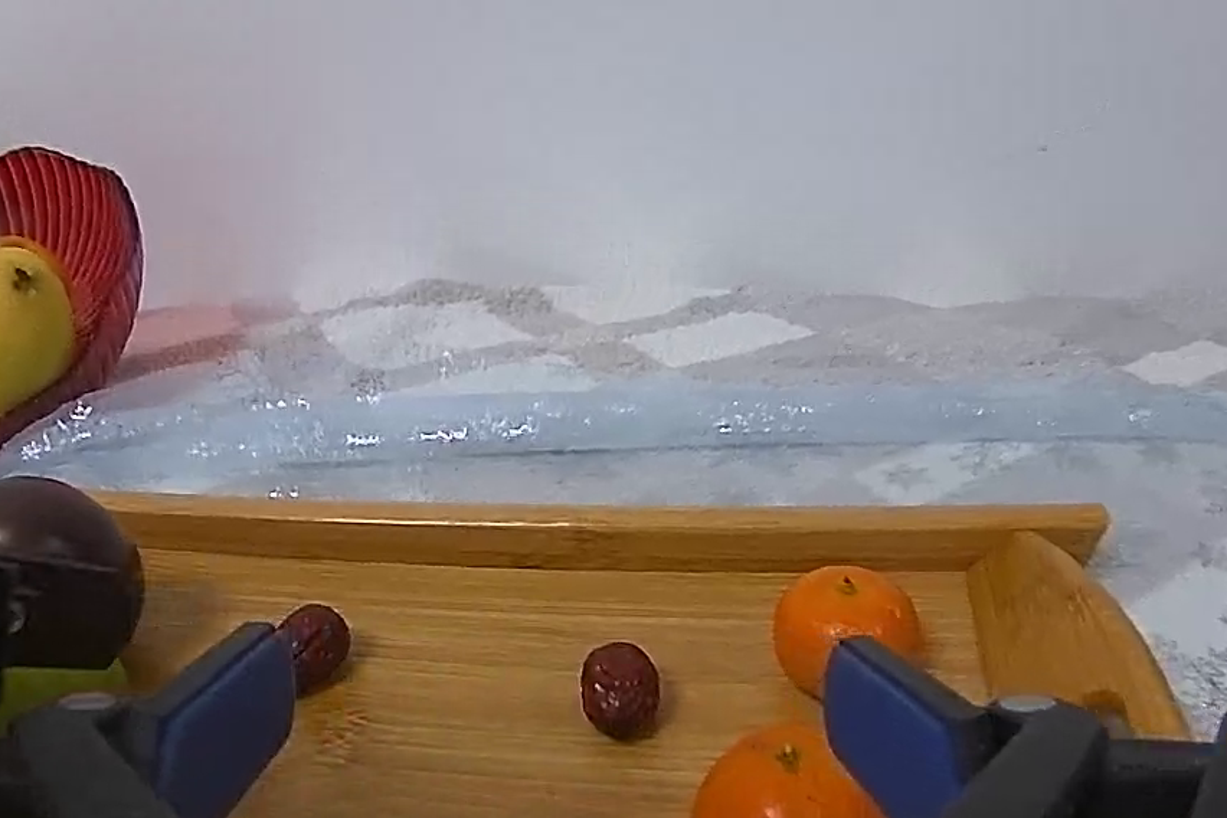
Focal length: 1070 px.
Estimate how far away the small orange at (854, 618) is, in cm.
26.9
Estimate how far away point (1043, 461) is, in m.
0.377
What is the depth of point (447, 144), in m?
0.630
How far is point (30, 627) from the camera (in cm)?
14.3
